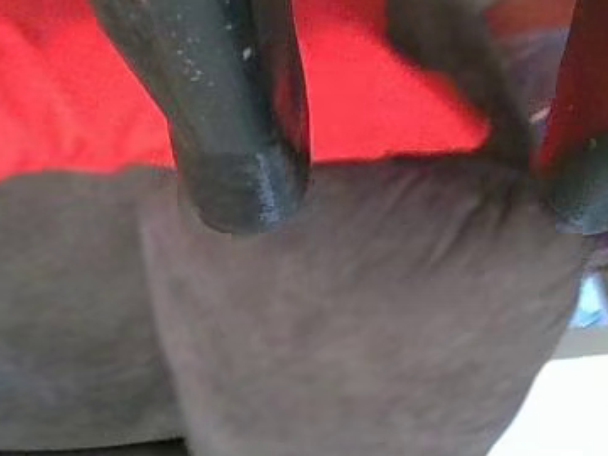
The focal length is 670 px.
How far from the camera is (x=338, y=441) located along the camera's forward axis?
17.76 inches

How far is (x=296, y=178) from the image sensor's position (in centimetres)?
9.2

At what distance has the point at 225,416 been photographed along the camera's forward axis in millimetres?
491

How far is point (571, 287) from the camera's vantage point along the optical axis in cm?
35.5

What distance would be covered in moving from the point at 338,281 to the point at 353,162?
62 millimetres

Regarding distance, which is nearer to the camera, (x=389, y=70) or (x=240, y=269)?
(x=389, y=70)

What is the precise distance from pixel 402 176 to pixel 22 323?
357 millimetres

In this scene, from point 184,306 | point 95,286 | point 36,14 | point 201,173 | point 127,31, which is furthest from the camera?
point 95,286

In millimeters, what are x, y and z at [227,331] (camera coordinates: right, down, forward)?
(-44, 61, 399)

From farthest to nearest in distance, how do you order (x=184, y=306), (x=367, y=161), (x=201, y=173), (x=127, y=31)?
1. (x=184, y=306)
2. (x=367, y=161)
3. (x=201, y=173)
4. (x=127, y=31)

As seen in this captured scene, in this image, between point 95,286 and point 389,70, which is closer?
point 389,70

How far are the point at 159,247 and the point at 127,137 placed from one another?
105 mm

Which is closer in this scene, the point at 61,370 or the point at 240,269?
the point at 240,269

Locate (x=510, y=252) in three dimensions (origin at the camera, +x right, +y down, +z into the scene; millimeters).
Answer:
(106, 13, 333)

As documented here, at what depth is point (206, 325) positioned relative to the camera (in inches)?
16.03

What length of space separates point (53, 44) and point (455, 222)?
20.3 centimetres

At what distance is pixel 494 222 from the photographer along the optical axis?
1.100 ft

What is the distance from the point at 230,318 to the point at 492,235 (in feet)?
0.510

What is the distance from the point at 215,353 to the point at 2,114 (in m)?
0.194

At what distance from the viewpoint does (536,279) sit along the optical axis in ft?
1.115

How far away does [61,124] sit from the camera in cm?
30.7

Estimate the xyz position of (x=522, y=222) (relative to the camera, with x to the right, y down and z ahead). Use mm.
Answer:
(113, -3, 336)

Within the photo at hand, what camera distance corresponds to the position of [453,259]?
0.333 meters
